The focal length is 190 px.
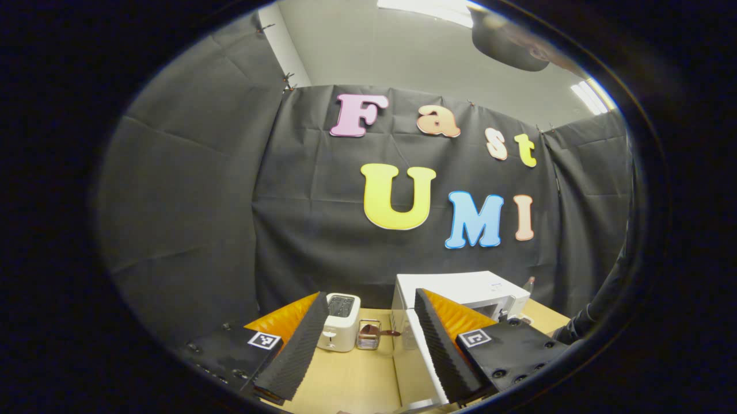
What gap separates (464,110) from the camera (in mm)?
897

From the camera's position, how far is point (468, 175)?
33.57 inches

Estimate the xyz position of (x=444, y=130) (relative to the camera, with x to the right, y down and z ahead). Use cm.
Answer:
(42.1, -51.3, 87.3)

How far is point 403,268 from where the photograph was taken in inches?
30.57

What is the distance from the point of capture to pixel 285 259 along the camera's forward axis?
733 millimetres

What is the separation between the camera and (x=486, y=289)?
46.1 centimetres

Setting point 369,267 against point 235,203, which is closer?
point 235,203

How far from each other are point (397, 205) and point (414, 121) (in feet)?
1.801

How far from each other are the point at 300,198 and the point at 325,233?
0.670 feet

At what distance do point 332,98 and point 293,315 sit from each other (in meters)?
1.126

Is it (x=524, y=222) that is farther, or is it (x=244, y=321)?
(x=524, y=222)

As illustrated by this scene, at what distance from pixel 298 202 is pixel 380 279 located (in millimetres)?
523

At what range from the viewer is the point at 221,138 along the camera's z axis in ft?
1.610

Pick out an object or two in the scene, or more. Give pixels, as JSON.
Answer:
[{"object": "table", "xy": [345, 380]}]

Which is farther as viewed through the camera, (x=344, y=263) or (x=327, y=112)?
(x=327, y=112)

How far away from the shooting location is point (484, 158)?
865mm

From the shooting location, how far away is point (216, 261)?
0.465m

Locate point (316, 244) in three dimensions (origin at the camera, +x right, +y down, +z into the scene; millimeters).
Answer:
(-221, 158, 747)
